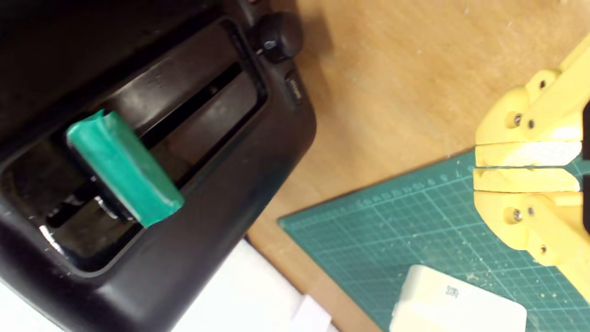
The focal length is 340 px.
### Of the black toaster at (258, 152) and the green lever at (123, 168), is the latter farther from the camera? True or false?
false

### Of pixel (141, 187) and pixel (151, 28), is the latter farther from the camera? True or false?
true

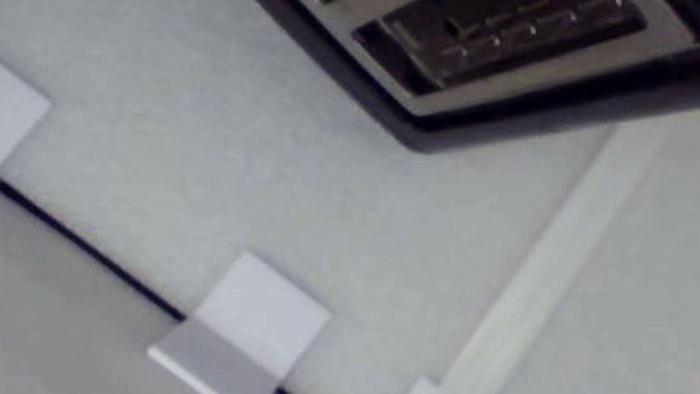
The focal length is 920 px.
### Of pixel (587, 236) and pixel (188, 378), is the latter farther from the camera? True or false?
false

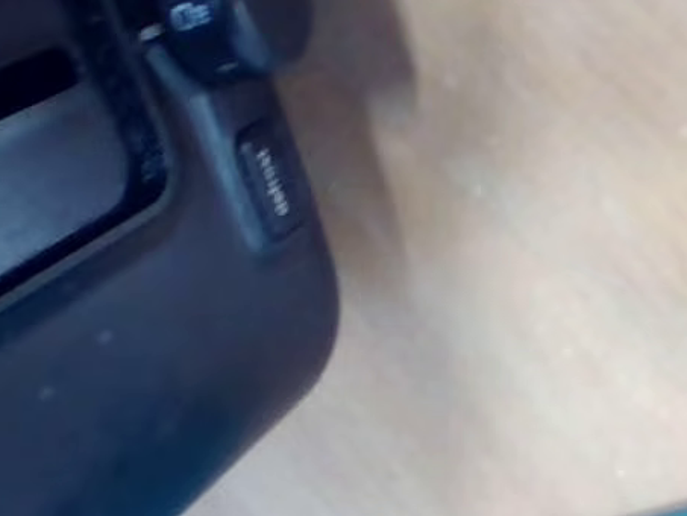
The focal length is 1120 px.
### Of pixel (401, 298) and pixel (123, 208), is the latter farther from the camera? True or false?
false

